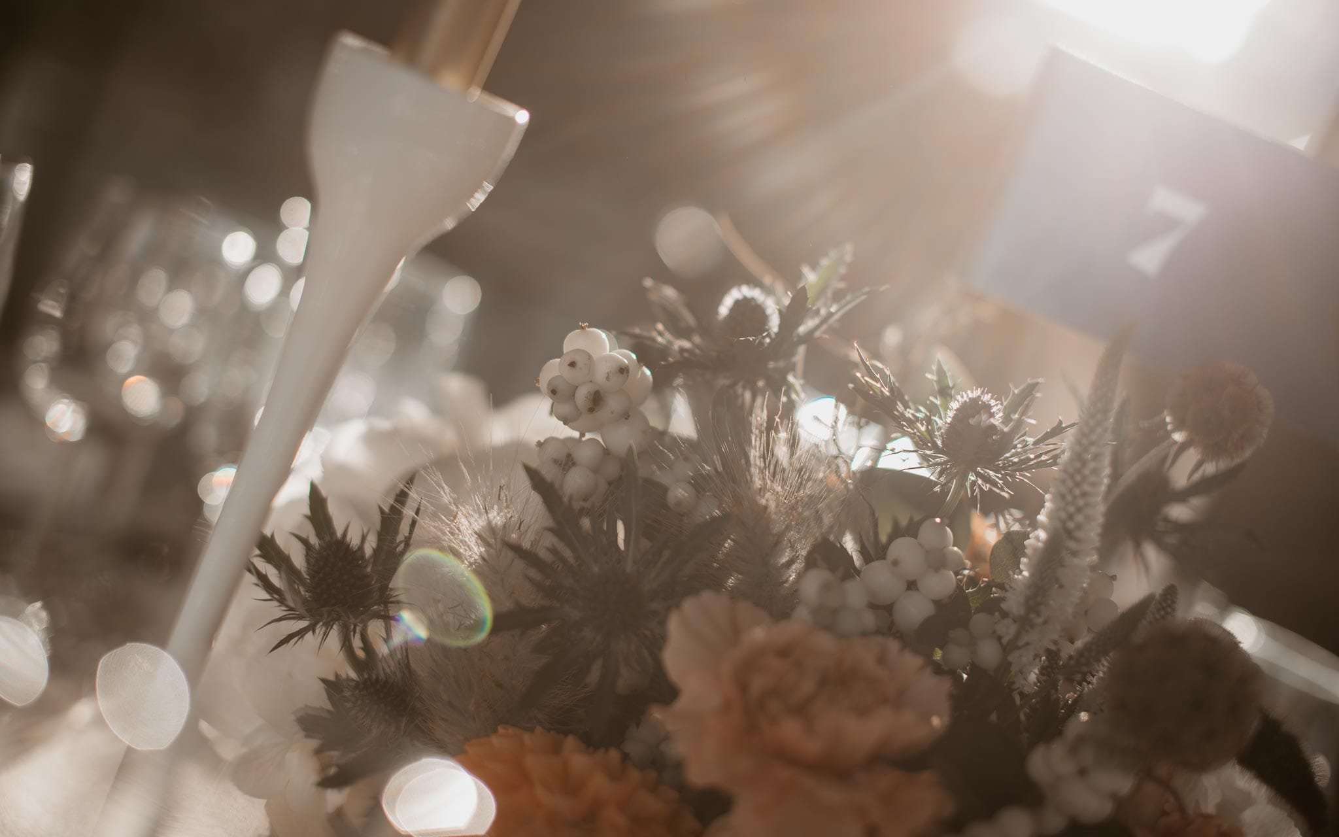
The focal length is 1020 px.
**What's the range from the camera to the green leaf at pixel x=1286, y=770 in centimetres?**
The green leaf at pixel x=1286, y=770 sits about 25.2 cm away.

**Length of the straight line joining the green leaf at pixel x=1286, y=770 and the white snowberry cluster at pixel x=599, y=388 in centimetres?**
~19.9 cm

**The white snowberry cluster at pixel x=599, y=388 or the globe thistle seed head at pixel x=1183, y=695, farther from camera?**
The white snowberry cluster, by depth.

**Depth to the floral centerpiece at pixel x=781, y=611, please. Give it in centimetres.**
I'd say 26.1 cm.

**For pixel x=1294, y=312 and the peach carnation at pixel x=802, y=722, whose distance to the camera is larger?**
pixel x=1294, y=312

